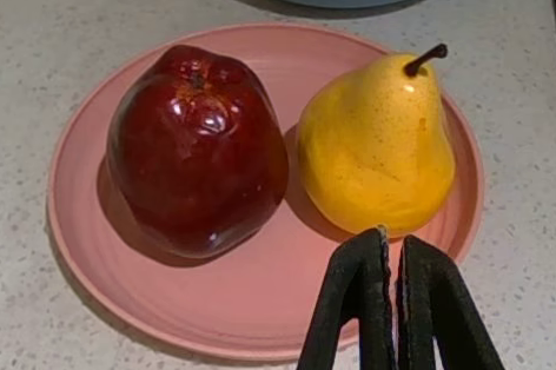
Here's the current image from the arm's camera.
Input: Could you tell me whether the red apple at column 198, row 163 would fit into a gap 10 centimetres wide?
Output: yes
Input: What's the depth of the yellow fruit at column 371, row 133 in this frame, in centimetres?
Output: 30.7 centimetres
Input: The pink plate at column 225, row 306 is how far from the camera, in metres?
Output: 0.336 metres
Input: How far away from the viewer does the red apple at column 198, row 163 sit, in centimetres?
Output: 29.0 centimetres
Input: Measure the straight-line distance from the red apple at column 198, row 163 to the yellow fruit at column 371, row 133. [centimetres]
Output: 7.0 centimetres
